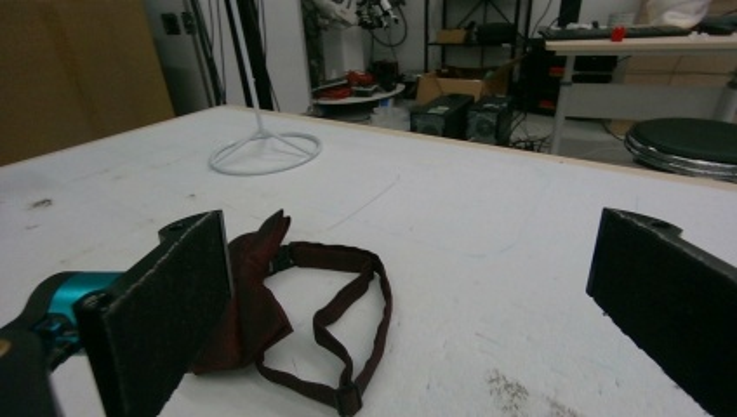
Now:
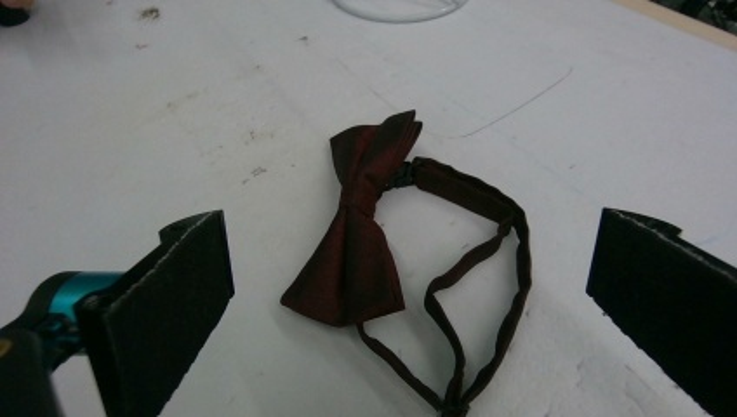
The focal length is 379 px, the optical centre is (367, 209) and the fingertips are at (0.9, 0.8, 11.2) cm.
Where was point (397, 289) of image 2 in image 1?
[284, 318]
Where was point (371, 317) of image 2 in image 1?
[266, 343]
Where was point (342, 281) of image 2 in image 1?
[239, 333]
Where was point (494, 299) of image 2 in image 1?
[369, 318]
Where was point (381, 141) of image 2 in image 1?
[260, 235]
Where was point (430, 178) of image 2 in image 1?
[305, 255]
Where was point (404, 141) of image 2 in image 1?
[277, 230]
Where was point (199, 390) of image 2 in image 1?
out of view
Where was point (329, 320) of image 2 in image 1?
[230, 365]
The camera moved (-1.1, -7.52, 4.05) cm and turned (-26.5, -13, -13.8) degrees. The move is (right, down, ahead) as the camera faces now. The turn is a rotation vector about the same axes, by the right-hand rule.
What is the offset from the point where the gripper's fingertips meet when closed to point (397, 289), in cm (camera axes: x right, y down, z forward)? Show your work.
In image 1: (284, 318)
Lens distortion: small
Corrected for the turn = (284, 318) rotated by (26.5, 13, 13.8) degrees = (371, 128)
Shift in y = 128 - 289 = -161 px
Pixels from centre = 128 - 209 = -81 px
Depth = (focal length × move down - pixels from centre × move ahead) / shift = (379 × (-7.52) - (-81) × 4.05) / (-161) = (-2850.08 - (-328.05)) / (-161) = -2522.03 / (-161) = 15.7 cm
Right of the camera = (x - centre x) × depth / focal length = (397 - 367) × 15.7 / 379 = 1.2 cm
Down from the camera = (y - centre y) × depth / focal length = (289 - 209) × 15.7 / 379 = 3.3 cm
From the fingertips = (right, down, depth) - fingertips = (1.2, 3.3, 15.7) - (0.9, 0.8, 11.2) = (0.3, 2.5, 4.5) cm
Between the fingers? no
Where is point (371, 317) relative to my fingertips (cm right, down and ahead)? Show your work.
In image 1: (266, 343)
Lens distortion: small
Corrected for the turn = (266, 343) rotated by (26.5, 13, 13.8) degrees = (351, 146)
Shift in y = 146 - 317 = -171 px
Pixels from centre = 146 - 209 = -63 px
Depth = (focal length × move down - pixels from centre × move ahead) / shift = (379 × (-7.52) - (-63) × 4.05) / (-171) = (-2850.08 - (-255.15)) / (-171) = -2594.93 / (-171) = 15.2 cm
Right of the camera = (x - centre x) × depth / focal length = (371 - 367) × 15.2 / 379 = 0.2 cm
Down from the camera = (y - centre y) × depth / focal length = (317 - 209) × 15.2 / 379 = 4.3 cm
From the fingertips = (right, down, depth) - fingertips = (0.2, 4.3, 15.2) - (0.9, 0.8, 11.2) = (-0.7, 3.5, 4.0) cm
Between the fingers? no
